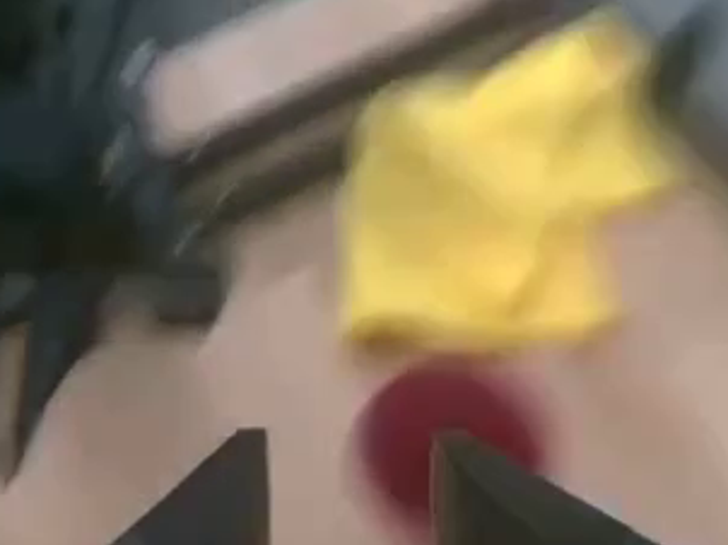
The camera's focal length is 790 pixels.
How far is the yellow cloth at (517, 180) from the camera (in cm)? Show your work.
True size ~ 19.9 cm
Endpoints: (350, 180), (671, 180)
Size in the image = 671 - 350 = 321 px
Depth = focal length * true size / size in the image = 790 * 19.9 / 321 = 49.0 cm
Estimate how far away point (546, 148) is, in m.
0.495
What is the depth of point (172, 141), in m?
0.599
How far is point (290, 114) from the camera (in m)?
0.569
